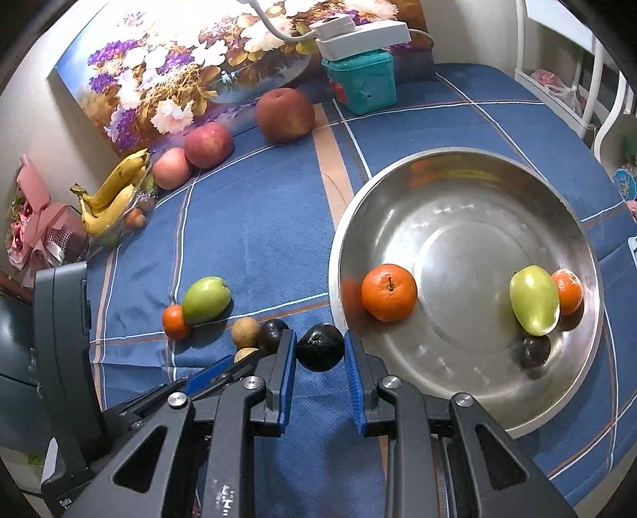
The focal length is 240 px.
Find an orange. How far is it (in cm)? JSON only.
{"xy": [388, 290], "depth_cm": 15.1}
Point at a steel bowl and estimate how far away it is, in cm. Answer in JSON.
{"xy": [463, 218], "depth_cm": 18.4}
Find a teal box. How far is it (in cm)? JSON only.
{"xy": [361, 79], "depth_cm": 22.6}
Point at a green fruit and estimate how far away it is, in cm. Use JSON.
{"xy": [206, 299], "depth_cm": 19.7}
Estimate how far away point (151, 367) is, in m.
0.22
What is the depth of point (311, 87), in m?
0.30
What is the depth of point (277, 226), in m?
0.23
